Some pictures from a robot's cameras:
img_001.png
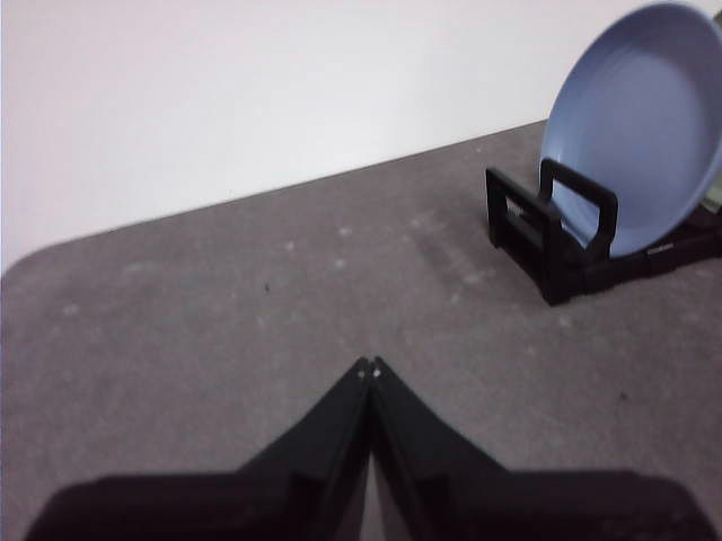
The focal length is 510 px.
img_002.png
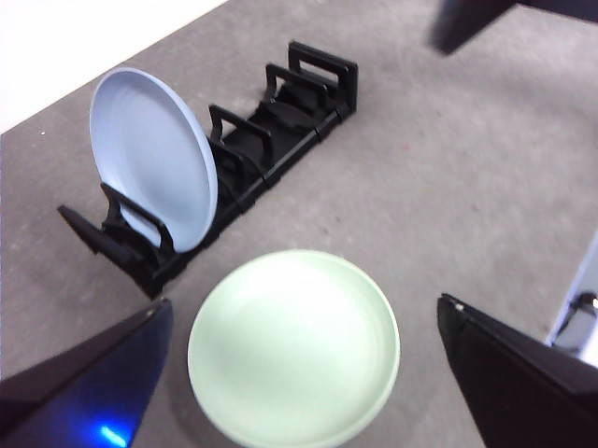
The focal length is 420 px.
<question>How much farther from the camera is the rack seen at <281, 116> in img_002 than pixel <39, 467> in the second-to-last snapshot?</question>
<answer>0.263 meters</answer>
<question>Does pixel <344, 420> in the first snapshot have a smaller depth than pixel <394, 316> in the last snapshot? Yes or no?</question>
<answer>yes</answer>
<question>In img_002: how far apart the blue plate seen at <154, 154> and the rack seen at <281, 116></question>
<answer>0.212 meters</answer>
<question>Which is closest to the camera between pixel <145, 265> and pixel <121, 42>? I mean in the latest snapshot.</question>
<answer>pixel <145, 265></answer>
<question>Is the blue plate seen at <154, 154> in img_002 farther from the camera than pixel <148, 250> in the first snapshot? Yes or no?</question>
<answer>no</answer>
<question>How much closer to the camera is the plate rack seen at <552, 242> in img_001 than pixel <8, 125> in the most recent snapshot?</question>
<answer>0.283 meters</answer>
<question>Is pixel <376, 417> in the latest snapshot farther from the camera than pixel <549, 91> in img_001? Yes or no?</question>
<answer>no</answer>
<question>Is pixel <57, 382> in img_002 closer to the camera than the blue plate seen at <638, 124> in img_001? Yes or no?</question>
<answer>yes</answer>
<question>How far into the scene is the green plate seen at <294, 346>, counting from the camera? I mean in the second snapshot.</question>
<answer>0.419 meters</answer>
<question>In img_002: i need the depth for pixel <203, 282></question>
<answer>0.478 meters</answer>
